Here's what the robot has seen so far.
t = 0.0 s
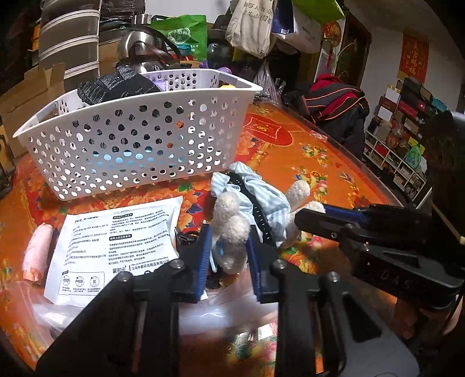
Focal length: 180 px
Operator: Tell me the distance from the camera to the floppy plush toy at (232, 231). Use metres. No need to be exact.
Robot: Approximately 0.11m
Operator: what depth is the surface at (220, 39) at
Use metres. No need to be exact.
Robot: Approximately 0.91m
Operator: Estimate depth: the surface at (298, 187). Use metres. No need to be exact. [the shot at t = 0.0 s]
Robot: Approximately 0.14m
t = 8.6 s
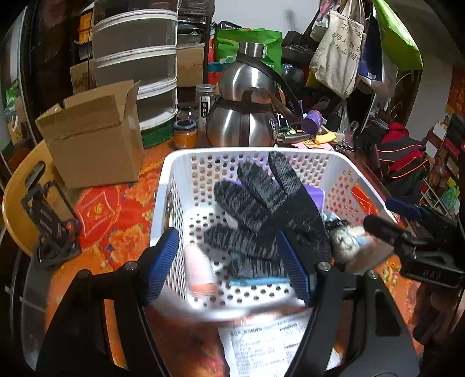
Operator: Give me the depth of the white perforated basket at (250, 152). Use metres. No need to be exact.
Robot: Approximately 0.25m
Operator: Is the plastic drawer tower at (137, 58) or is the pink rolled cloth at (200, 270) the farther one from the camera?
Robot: The plastic drawer tower
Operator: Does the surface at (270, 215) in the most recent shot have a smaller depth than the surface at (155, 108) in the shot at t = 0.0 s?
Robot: No
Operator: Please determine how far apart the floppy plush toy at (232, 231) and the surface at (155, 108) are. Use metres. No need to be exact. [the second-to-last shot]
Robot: Approximately 0.12m
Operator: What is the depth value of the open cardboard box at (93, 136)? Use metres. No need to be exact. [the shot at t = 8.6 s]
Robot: Approximately 0.25m
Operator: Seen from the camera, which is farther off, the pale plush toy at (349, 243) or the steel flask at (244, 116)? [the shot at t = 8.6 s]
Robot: The steel flask
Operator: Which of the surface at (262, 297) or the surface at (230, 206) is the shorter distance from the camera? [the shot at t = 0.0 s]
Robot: The surface at (262, 297)
